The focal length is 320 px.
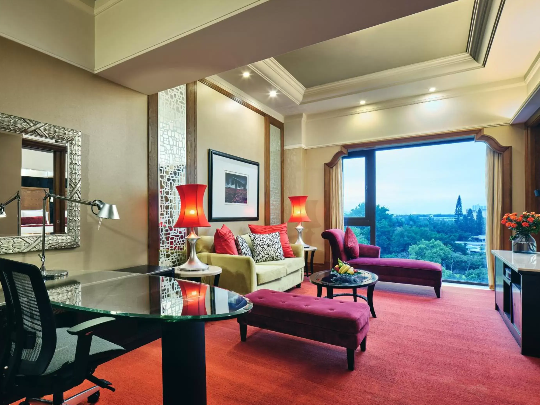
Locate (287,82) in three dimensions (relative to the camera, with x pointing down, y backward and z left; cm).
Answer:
(-186, -495, -26)

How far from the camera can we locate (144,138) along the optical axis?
11.0ft

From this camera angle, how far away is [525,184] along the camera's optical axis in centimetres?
462

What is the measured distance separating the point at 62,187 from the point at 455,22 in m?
4.34

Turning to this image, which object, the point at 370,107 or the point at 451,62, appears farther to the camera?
the point at 370,107

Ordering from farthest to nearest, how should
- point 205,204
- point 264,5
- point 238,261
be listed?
point 205,204 > point 238,261 > point 264,5

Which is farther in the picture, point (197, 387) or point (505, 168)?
point (505, 168)

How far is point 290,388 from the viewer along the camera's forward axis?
2099mm

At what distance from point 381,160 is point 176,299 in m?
5.26

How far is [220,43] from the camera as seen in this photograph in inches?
97.0

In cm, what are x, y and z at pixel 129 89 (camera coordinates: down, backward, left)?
(-115, -322, 143)

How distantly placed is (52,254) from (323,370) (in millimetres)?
2307

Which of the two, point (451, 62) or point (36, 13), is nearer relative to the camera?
point (36, 13)

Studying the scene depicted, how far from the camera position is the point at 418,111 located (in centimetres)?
533

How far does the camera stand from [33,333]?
1.44 metres

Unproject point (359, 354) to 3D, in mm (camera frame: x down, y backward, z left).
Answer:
(1214, -2601, -713)

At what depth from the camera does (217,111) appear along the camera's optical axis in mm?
4496

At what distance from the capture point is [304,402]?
1.95 meters

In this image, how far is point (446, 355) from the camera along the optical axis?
8.57ft

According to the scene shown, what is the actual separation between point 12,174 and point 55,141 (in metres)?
0.40

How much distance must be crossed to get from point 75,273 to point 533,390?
3.32 metres

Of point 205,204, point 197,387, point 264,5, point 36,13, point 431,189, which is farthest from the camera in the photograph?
point 431,189

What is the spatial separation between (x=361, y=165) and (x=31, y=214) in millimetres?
5173
